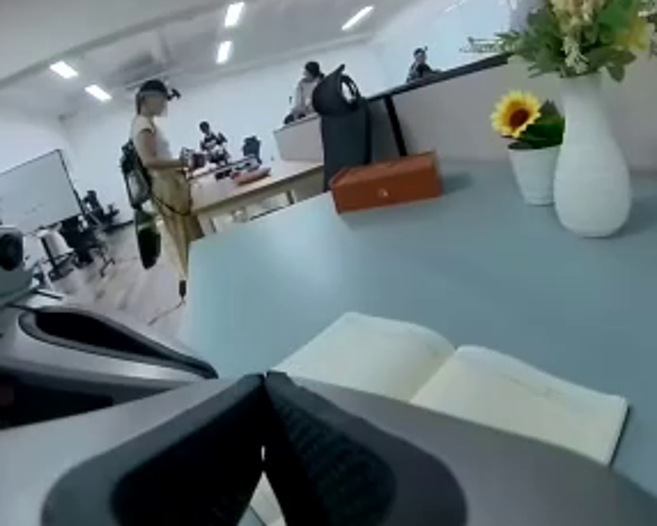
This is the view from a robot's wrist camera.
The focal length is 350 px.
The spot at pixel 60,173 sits 308 cm from the camera.
